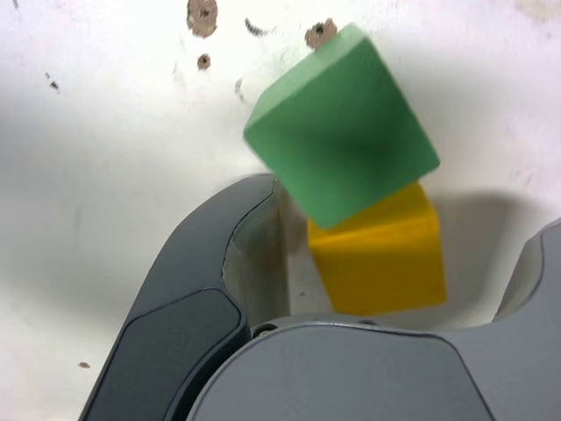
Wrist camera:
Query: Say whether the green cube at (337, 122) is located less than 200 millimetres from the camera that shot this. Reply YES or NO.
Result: YES
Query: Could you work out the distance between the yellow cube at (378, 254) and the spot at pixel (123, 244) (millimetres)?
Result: 125
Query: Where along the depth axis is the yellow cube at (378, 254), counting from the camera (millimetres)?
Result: 110
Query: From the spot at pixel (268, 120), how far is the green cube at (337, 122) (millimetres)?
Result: 18
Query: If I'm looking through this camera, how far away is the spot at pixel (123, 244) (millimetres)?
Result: 170
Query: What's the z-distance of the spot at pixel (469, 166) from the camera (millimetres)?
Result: 133
